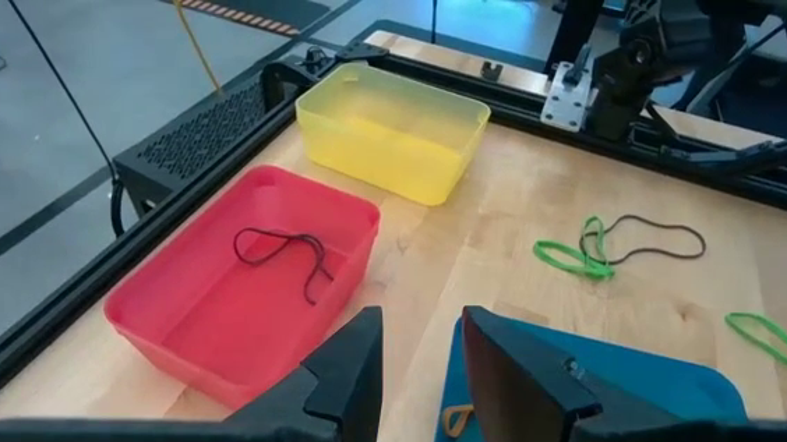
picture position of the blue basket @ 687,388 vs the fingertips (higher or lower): Lower.
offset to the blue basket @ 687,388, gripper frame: 8 inches to the right, then 5 inches down, then 6 inches forward.
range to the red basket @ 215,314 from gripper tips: 12 inches.
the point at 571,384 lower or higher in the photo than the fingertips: Lower.
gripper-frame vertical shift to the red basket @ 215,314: 5 inches down.
